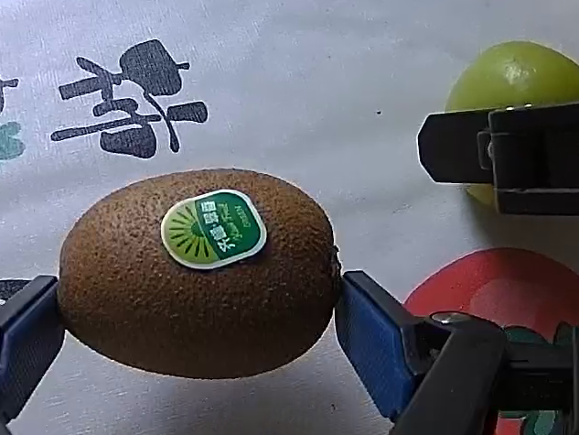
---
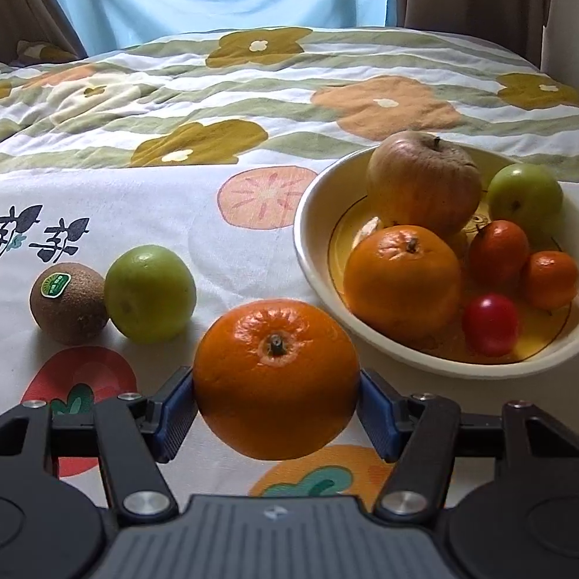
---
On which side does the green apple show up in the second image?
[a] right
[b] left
b
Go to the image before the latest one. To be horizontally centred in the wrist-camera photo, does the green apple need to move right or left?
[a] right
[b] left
b
